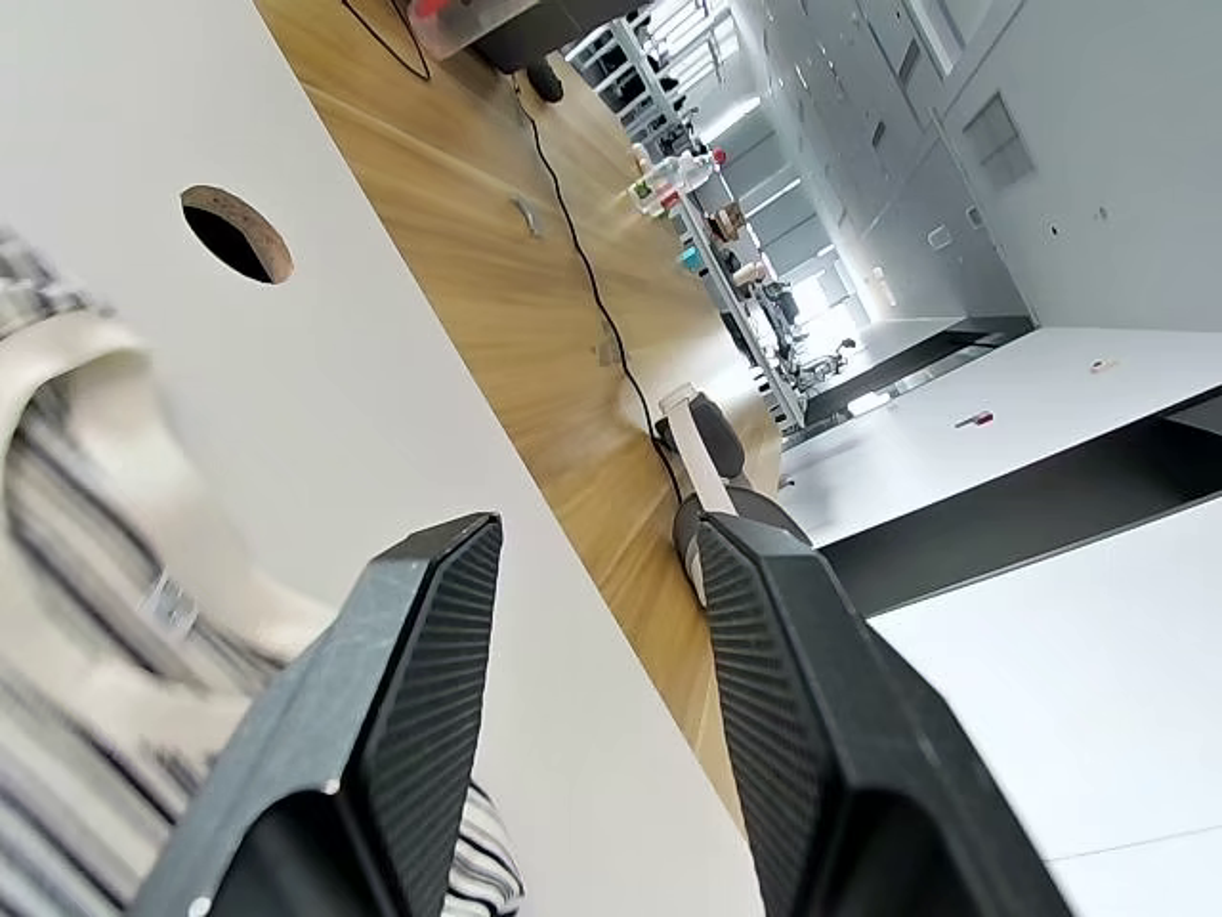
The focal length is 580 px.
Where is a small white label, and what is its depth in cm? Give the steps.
Position in the image: (167, 606)
Opposite edges: (152, 591), (189, 629)
Apparent size = √((189 − 152)² + (629 − 591)²) = 53 px
Real size ≈ 1.5 cm
Depth = focal length × real size / apparent size = 580 × 1.5 / 53 = 16.4 cm
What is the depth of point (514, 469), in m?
0.37
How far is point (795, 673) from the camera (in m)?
0.06
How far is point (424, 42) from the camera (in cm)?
55.2
